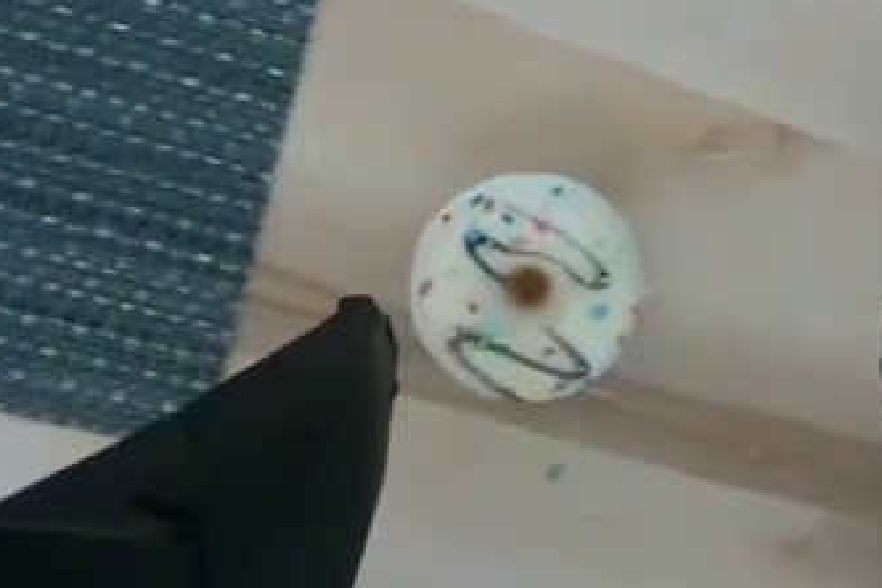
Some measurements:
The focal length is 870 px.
1. In which direction and by how much should the end effector translate sideways to align with the white-iced donut at (525, 266)? Reply in plain English.
Roughly 1.8 centimetres to the left for the white-iced donut at (525, 266).
2. Quick check: fingertips to the white-iced donut at (525, 266), along the approach axis, how far? Tell me briefly.
Estimated 6.6 centimetres.
